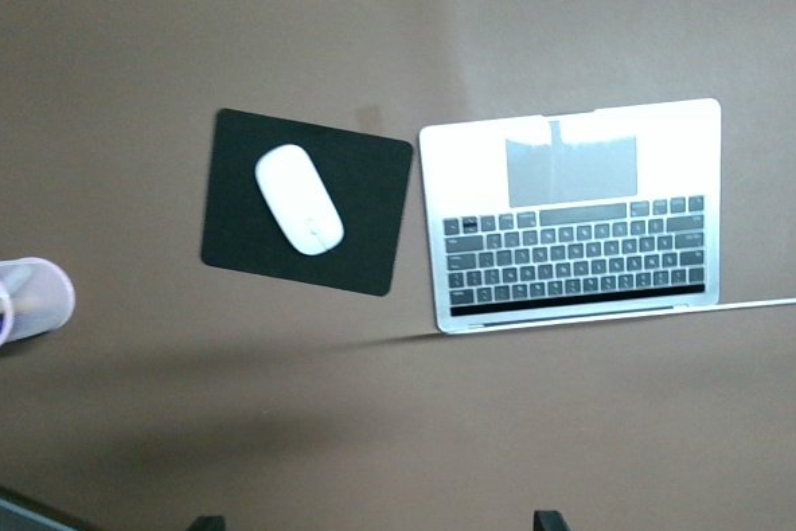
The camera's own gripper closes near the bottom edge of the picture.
> Is the laptop located at the right of the gripper, in this picture? Answer yes or no.
Yes
> Determine the axial distance between the fingertips and the laptop. Report lengths in mm.
388 millimeters more.
> How big a vertical shift, in the tool frame, aims the gripper at the laptop? Report lengths in mm.
That's 143 millimeters up, gripper frame.
